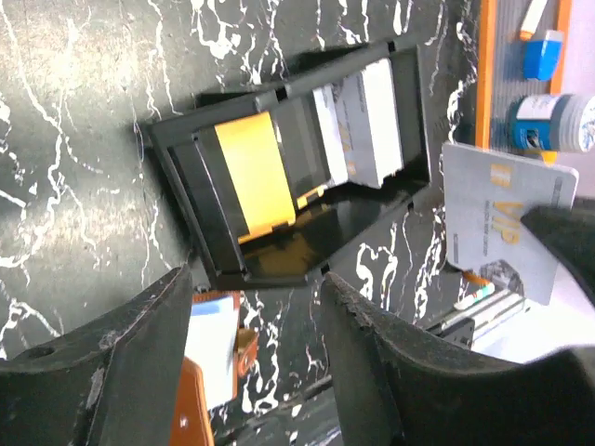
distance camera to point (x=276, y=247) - 10.9 in
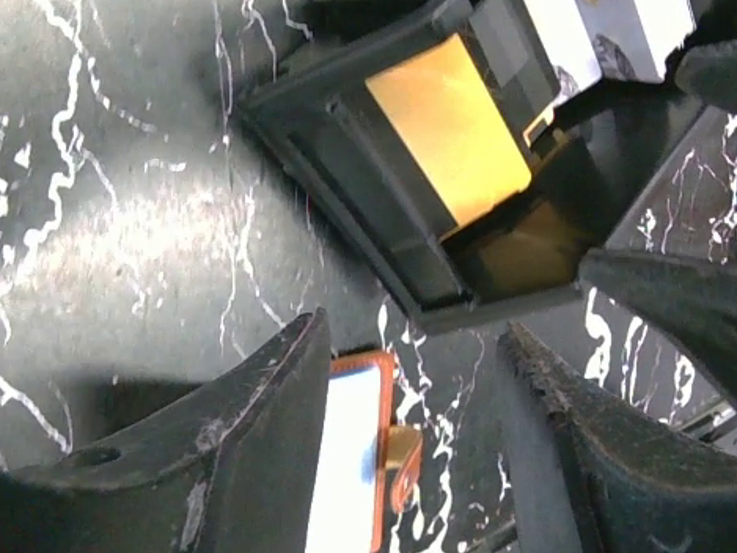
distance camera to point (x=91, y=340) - 8.9 in
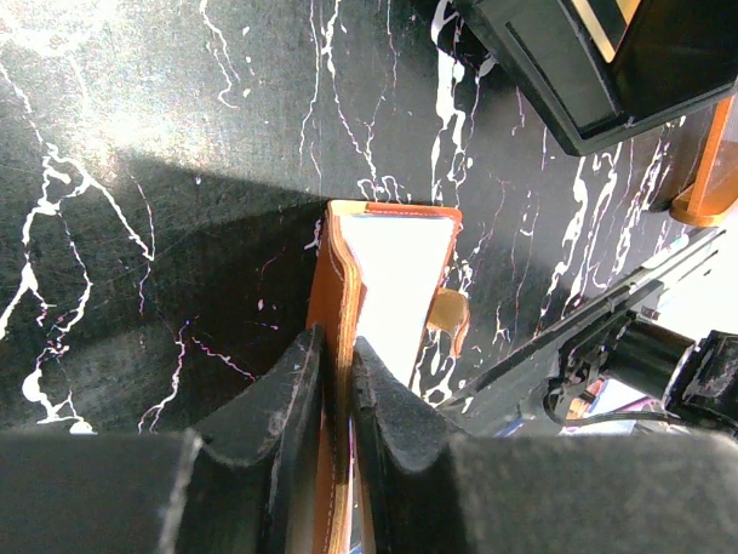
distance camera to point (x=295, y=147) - 6.8 in
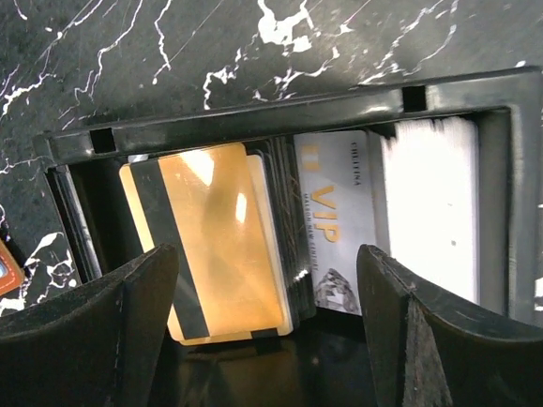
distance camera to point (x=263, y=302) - 7.3 in
